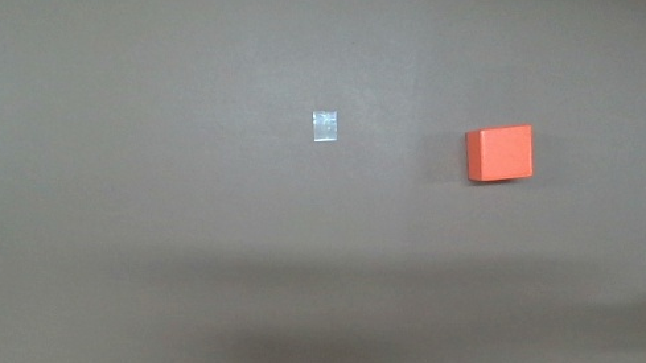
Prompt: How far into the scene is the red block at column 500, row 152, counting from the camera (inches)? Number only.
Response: 19.0

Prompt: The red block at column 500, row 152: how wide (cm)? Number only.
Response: 5.9

